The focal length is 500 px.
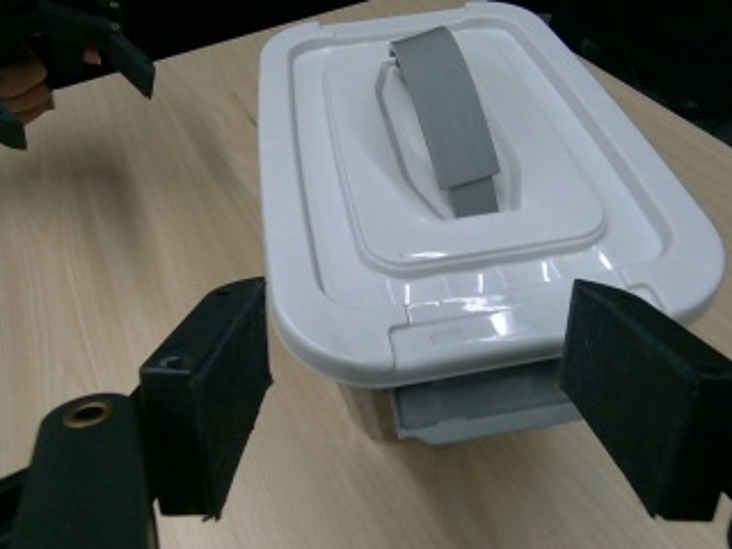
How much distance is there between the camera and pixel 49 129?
48.3 centimetres

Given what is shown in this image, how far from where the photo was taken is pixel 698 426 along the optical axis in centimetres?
6.7

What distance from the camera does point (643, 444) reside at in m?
0.076

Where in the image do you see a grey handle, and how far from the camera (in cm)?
(444,104), 19.5 cm

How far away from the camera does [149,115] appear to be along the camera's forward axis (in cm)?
48.8

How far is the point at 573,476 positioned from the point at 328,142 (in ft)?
0.693

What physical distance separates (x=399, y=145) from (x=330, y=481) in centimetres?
17.6

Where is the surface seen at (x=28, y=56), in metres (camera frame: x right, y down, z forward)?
(-0.237, -0.153, 0.347)

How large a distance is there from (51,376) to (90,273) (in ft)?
0.273

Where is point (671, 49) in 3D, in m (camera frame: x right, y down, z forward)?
(0.919, -0.678, 1.480)

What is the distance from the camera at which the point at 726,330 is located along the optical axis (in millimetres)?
308

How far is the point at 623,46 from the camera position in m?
1.553

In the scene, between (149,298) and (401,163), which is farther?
(149,298)

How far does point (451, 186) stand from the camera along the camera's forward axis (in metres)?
0.190

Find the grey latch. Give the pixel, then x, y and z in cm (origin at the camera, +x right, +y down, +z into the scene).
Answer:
(479,406), at (3.9, 4.5, 17.1)

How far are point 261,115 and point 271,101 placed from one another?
0.012 m

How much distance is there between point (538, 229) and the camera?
7.43 inches

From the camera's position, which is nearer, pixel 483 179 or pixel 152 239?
pixel 483 179

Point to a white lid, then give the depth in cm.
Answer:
[456,207], 19.4 cm

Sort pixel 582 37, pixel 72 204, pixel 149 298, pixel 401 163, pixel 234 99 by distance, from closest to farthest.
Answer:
pixel 401 163 < pixel 149 298 < pixel 72 204 < pixel 234 99 < pixel 582 37
